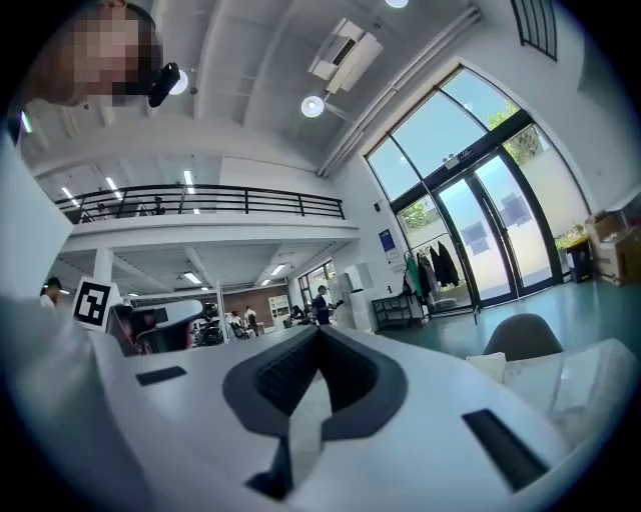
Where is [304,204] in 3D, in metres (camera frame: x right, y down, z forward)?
(-0.396, -1.251, 3.891)

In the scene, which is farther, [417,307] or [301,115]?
[301,115]

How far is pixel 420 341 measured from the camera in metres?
1.910

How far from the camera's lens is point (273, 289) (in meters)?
7.111

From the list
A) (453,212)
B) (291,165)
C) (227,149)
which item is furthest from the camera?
(291,165)

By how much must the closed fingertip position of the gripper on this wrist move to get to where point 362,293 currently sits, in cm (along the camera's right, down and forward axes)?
(100.8, 94.6, 334.2)

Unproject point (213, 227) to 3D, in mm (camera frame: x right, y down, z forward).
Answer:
(-1870, -425, 2333)

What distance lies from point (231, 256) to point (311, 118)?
15.148ft

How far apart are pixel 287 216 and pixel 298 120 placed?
10.431 ft

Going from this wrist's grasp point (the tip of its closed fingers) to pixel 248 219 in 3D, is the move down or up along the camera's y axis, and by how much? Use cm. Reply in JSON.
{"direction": "up", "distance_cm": 65.9}

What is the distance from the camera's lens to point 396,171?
3.278 meters

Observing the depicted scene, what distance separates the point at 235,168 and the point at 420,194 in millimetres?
4430

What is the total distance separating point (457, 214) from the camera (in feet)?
7.512

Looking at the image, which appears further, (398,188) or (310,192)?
(310,192)

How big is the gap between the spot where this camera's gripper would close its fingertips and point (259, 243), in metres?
3.027

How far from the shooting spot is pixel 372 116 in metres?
2.880

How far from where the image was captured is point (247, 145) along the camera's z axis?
3.462 m

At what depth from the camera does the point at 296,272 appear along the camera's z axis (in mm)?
7219

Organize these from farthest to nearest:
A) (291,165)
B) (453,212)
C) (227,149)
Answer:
(291,165), (227,149), (453,212)

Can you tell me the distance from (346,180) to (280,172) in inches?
76.44

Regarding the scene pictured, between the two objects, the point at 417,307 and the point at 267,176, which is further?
the point at 267,176

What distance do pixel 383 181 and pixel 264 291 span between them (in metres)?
6.589

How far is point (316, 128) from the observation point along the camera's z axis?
13.031 feet

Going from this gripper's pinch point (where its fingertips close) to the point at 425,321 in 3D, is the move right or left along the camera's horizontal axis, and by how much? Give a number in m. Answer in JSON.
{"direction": "right", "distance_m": 2.173}

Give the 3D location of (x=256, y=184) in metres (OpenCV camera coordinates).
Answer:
(-1.547, -1.652, 3.381)

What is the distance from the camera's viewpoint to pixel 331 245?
4937 millimetres

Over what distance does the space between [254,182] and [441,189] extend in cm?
420.6
